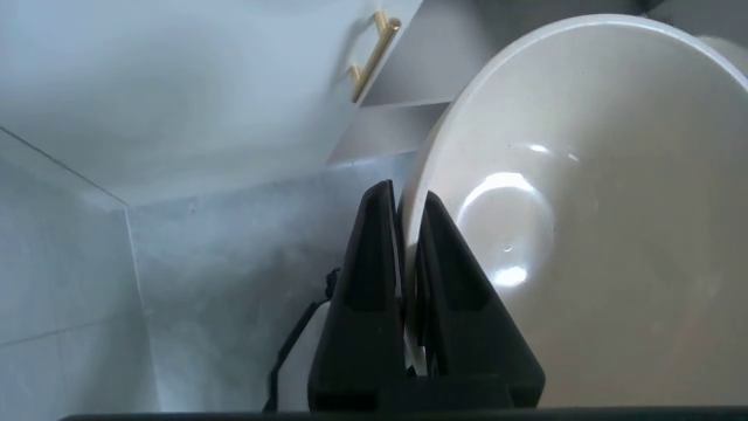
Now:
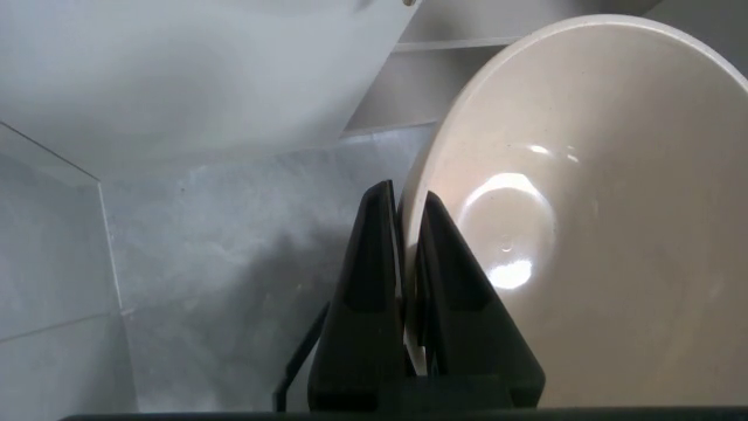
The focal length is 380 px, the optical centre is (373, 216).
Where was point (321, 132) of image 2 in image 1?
[307, 166]
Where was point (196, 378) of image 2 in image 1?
[205, 367]
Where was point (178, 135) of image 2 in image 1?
[195, 175]
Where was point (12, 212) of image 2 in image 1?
[75, 237]
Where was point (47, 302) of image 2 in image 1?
[96, 303]
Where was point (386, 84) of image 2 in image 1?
[363, 122]
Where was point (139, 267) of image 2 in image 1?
[158, 275]
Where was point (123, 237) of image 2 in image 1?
[144, 251]
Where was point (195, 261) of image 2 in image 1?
[204, 270]
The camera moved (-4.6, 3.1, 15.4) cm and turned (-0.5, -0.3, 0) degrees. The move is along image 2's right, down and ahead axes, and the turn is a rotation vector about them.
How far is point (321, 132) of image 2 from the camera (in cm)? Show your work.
Same point in image 1: (307, 166)
Lens distortion: small
Without the rotation = (307, 166) rotated by (0.5, 0.3, 0) degrees = (309, 163)
Parallax in y = 163 - 132 = 31 px
Pixels from centre = 163 - 216 = -53 px
Depth = (focal length · move down - pixels from centre · move ahead) / parallax = (380 · 3.1 - (-53) · 15.4) / 31 = (1178 - (-816.2)) / 31 = 1994.2 / 31 = 64.3 cm
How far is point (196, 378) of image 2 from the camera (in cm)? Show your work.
Same point in image 1: (205, 367)
Lens distortion: small
Without the rotation = (205, 367) rotated by (0.5, 0.3, 0) degrees = (208, 363)
Parallax in y = 363 - 378 = -15 px
Pixels from centre = 363 - 216 = 147 px
Depth = (focal length · move down - pixels from centre · move ahead) / parallax = (380 · 3.1 - 147 · 15.4) / (-15) = (1178 - 2263.8) / (-15) = -1085.8 / (-15) = 72.4 cm
